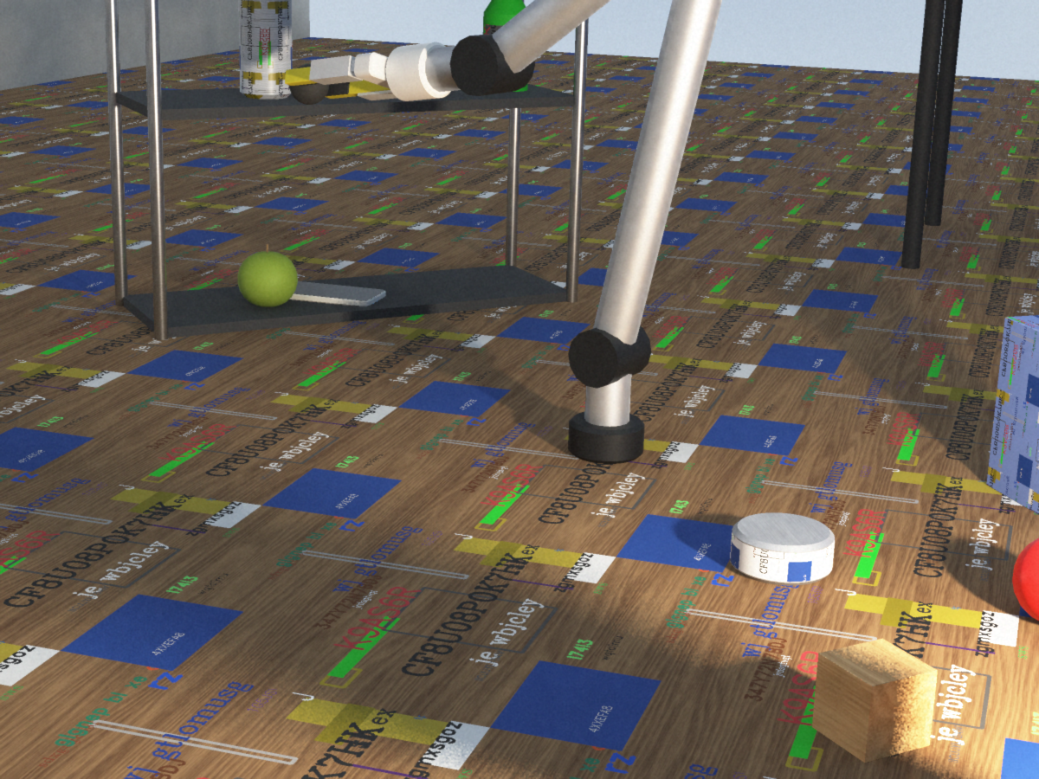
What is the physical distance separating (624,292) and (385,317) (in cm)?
64.6

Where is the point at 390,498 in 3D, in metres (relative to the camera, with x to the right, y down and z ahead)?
(-0.118, 0.101, 1.591)

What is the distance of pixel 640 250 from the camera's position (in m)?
1.644

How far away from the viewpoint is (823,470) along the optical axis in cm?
170.6

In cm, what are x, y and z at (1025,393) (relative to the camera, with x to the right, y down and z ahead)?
(47.0, 0.4, 160.7)

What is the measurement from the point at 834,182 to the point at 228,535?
216.7 cm

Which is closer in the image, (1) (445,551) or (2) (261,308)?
(1) (445,551)

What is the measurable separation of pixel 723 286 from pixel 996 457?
869 millimetres

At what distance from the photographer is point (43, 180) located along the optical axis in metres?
3.160

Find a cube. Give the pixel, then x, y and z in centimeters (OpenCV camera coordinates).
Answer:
[874,699], at (23.0, 20.1, 112.3)

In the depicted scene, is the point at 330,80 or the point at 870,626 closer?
the point at 870,626

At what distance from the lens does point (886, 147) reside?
12.760 feet

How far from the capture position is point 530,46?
1.648m

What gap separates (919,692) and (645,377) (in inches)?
35.46

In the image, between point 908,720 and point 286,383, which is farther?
point 286,383

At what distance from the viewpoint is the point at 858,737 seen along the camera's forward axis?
3.731ft

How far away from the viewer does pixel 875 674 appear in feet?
3.725

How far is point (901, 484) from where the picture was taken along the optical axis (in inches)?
65.87
